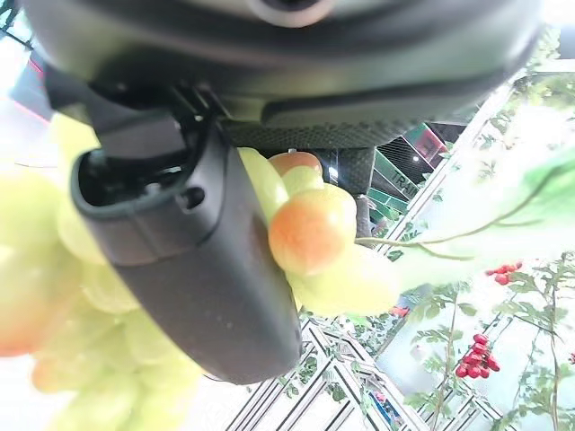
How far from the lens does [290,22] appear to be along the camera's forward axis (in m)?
0.040

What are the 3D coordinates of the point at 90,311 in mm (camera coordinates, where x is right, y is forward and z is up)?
(-60, 81, -27)

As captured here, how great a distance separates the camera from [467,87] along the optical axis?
1.95 inches

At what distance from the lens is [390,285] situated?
78 millimetres

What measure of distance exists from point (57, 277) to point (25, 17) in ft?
0.199

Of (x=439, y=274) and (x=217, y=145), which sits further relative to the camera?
(x=439, y=274)

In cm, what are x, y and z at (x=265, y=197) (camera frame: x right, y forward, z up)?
(-0.7, 7.5, 0.7)

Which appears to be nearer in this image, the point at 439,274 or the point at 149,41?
the point at 149,41

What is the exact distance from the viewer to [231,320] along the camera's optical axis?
72mm

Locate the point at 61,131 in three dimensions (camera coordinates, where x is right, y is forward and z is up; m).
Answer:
(-0.063, 0.075, 0.026)

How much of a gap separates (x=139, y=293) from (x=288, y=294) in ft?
0.134

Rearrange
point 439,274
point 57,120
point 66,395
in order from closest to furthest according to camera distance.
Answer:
point 57,120 < point 66,395 < point 439,274

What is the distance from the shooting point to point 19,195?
72 mm

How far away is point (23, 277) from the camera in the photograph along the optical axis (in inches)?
2.74

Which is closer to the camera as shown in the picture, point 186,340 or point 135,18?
point 135,18

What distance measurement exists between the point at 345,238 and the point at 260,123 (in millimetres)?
34

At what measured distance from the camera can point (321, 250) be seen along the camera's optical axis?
2.57 inches

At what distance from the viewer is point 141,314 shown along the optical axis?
8.3 cm

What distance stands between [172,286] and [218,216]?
21 mm

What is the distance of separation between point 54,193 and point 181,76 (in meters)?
0.055

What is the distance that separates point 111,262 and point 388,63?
0.221 ft

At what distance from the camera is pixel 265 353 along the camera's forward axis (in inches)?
3.27

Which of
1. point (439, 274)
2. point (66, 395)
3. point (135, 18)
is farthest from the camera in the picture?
point (439, 274)
